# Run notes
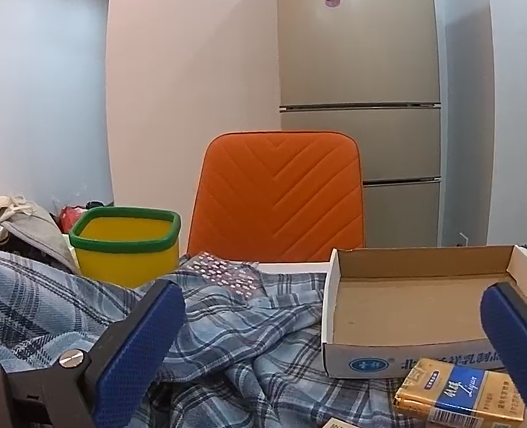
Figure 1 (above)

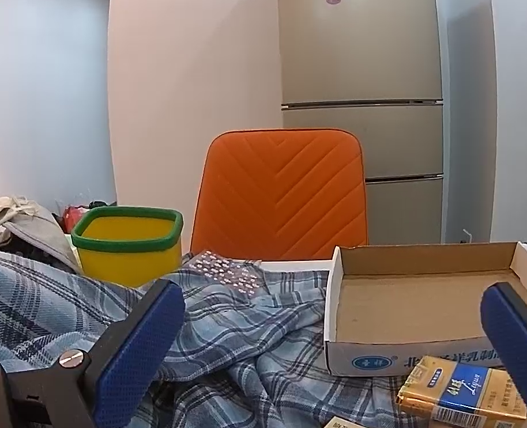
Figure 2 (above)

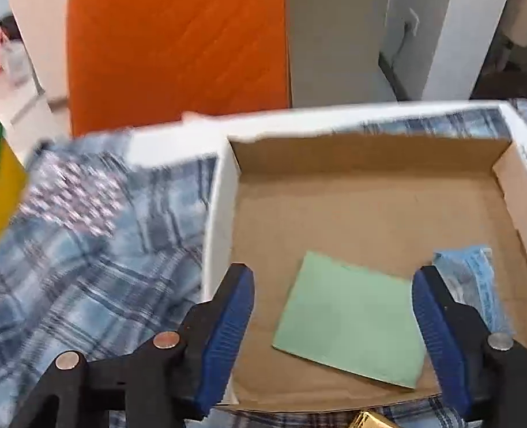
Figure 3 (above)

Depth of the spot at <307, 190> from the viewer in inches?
10.7 inches
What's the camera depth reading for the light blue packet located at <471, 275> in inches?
7.6 inches
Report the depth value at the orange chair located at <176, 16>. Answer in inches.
16.8 inches
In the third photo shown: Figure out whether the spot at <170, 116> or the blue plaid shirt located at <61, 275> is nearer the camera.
the blue plaid shirt located at <61, 275>
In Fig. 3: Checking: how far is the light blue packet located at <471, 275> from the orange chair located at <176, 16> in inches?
18.4 inches
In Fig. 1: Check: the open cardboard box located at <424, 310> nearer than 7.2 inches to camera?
nope
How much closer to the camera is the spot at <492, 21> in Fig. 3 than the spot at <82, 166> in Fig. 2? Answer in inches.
86.8 inches
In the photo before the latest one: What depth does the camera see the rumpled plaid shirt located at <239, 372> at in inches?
10.1 inches
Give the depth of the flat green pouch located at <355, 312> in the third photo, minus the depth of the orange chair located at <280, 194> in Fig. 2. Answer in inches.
-19.5 inches
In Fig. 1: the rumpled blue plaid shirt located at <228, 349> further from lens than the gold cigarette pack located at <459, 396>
yep
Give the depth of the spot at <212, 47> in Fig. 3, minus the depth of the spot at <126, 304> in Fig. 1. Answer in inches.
7.1 inches
